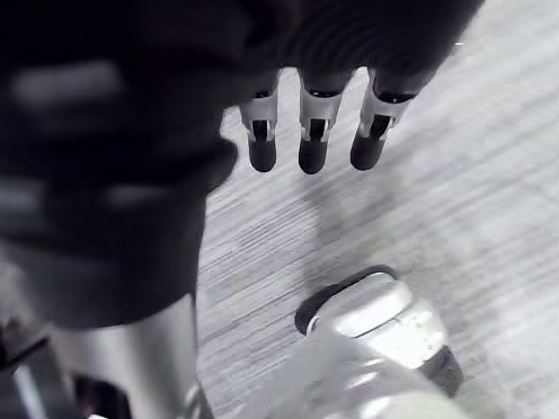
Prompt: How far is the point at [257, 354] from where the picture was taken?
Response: 635 millimeters

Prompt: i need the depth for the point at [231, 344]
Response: 649 millimeters

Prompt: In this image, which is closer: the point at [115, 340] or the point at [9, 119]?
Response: the point at [9, 119]

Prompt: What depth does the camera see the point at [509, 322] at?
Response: 560 millimeters

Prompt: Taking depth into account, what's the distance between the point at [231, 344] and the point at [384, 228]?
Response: 365 millimeters

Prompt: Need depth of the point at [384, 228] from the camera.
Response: 627 millimeters

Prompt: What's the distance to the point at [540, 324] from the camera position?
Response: 551 millimeters

